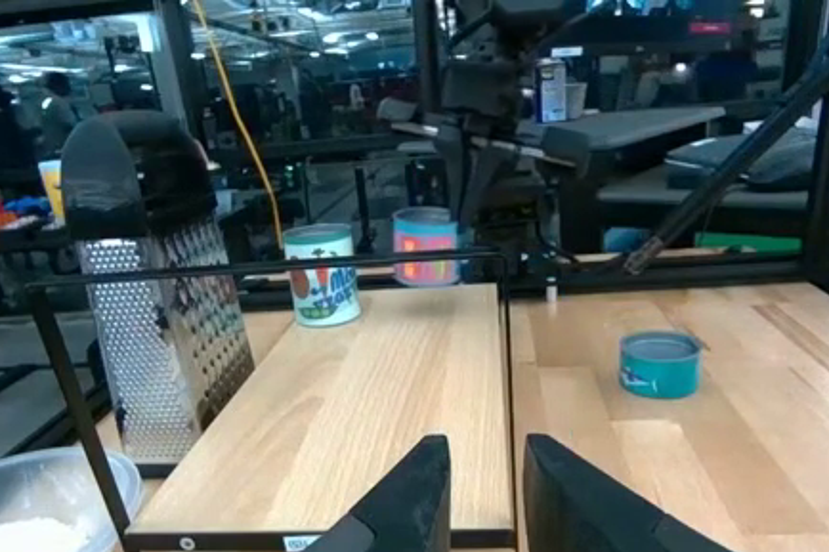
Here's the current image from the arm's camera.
The teal can at (659, 354): how wide? -> 5.8 cm.
